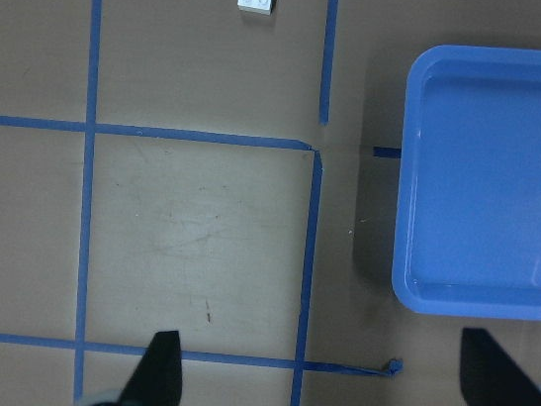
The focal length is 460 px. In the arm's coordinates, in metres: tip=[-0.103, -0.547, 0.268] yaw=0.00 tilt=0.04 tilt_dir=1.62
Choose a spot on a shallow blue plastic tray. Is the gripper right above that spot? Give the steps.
Shallow blue plastic tray: pixel (498, 232)
Going straight down, the gripper lands at: (303, 209)
Offset right in the picture ≈ 0.182 m
Offset up in the picture ≈ -0.024 m
Picture right, in the arm's axes = (cos(yaw), sin(yaw)) = (cos(0.00), sin(0.00)) = (1.000, 0.000)
Picture up, in the arm's axes = (-sin(yaw), cos(yaw)) = (0.000, 1.000)
Move = offset right * picture right + offset up * picture up = 0.182 * (1.000, 0.000) + (-0.024) * (0.000, 1.000) = (0.182, -0.024) m
Target = tip + move = (-0.103, -0.547) + (0.182, -0.024) = (0.079, -0.571) m
Length of the move = sqrt(0.182^2 + (-0.024)^2) = 0.184 m
Lined up (within 0.02 m)? 0.184 >= 0.02, so no
